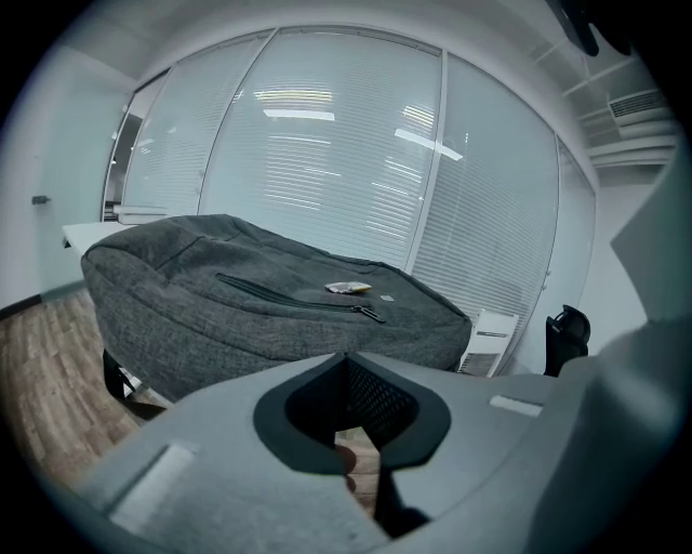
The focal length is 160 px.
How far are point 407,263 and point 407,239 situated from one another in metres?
0.11

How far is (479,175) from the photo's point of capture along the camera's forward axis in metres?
0.61

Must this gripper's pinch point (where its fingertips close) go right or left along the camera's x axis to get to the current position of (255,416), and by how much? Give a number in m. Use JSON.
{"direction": "left", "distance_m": 0.040}

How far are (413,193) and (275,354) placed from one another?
2.573 ft

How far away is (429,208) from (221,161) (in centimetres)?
105.5

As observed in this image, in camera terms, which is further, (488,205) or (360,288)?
(488,205)

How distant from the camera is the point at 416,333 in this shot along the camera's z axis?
15.6 cm

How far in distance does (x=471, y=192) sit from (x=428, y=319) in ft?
2.73

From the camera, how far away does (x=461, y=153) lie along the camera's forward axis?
0.59 metres

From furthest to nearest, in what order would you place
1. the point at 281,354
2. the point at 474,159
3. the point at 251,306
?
the point at 474,159 > the point at 251,306 > the point at 281,354

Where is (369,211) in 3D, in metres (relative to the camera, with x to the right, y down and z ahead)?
(0.105, -0.275, 0.681)

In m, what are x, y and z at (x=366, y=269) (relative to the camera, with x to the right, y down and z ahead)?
(0.049, -0.010, 0.378)

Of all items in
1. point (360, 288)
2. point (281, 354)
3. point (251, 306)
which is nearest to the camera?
point (281, 354)

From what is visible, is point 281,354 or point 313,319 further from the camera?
point 313,319

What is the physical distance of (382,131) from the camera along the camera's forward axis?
0.59 metres

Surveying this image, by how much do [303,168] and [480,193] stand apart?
0.88 m

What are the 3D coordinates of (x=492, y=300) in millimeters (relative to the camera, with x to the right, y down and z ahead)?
(873, 154, 766)

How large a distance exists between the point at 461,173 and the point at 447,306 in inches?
30.75

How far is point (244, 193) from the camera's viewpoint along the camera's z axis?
25.90 inches

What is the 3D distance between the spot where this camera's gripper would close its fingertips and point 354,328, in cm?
3.2

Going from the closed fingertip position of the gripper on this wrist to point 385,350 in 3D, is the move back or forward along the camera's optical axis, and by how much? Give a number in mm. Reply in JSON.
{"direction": "forward", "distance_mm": 26}

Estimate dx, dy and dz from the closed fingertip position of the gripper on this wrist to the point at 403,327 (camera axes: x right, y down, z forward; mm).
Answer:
(56, 4, 58)

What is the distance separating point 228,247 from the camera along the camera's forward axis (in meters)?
0.17

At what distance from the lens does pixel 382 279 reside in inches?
13.82

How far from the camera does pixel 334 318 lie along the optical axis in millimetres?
150

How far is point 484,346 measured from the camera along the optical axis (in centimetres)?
73.4

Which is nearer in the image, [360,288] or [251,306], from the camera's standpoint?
[251,306]
